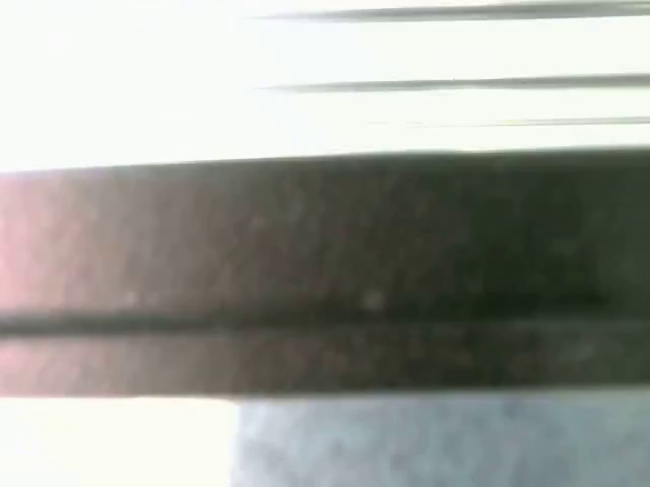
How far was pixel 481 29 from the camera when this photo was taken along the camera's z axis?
166mm

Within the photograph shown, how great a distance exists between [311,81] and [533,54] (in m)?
0.092

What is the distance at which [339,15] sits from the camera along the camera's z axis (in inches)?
6.79

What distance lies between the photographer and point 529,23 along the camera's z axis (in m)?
0.166

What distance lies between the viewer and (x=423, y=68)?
16.7 cm

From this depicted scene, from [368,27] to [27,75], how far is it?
0.150m

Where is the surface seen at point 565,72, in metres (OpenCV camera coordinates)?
(0.098, -0.072, 0.161)

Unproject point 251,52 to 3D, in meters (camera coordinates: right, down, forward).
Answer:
(-0.031, -0.084, 0.171)

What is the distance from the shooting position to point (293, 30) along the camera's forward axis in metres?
0.172

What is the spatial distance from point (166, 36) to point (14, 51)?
0.070 meters

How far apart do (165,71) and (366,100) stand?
0.283ft

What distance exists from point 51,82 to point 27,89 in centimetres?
1.1

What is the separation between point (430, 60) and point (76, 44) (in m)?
0.154

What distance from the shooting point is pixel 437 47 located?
16.7cm

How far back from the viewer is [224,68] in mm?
169

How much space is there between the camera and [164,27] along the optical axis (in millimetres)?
172

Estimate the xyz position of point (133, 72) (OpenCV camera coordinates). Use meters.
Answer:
(-0.082, -0.076, 0.171)

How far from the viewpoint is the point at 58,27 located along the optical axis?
17.7 cm
